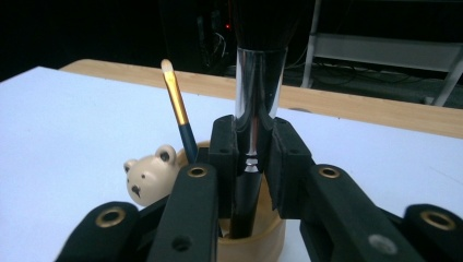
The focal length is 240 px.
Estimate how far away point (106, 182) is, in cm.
24.2
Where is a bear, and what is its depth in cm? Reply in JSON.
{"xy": [152, 171], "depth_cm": 11.0}
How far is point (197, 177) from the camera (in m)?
0.069
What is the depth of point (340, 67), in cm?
178.4
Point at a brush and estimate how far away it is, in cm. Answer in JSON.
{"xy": [188, 141], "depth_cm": 14.3}
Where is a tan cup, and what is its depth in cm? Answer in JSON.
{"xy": [259, 248], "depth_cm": 11.1}
